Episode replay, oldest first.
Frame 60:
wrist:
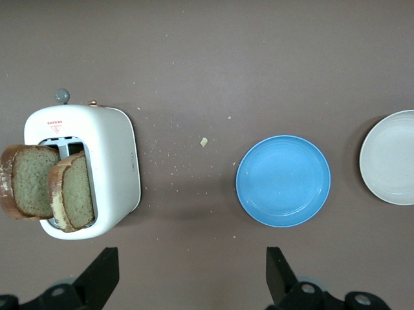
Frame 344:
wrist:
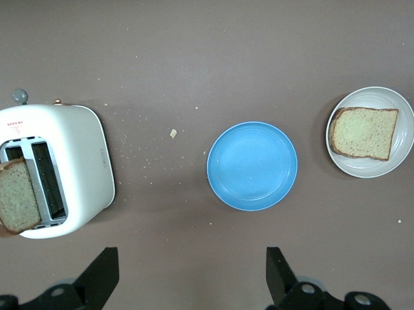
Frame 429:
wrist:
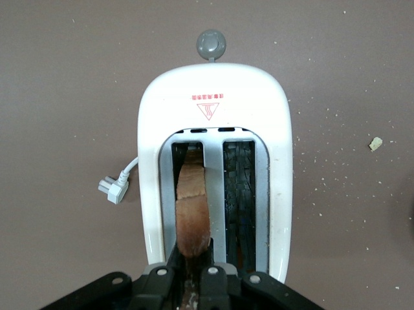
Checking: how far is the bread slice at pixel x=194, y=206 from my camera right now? roughly 13.9 cm
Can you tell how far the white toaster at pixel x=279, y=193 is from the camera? roughly 20.2 cm
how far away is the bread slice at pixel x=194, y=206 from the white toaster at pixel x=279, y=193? roughly 9.0 cm
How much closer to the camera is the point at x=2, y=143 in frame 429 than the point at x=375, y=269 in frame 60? 18.6 cm
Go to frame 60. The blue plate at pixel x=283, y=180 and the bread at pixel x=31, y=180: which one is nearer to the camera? the bread
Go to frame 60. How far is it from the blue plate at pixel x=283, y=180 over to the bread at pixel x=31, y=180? roughly 45.6 cm
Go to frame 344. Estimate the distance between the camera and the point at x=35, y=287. roughly 60.5 cm
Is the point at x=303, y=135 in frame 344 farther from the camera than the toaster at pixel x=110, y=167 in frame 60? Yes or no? yes
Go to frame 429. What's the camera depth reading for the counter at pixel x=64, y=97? roughly 36.4 cm
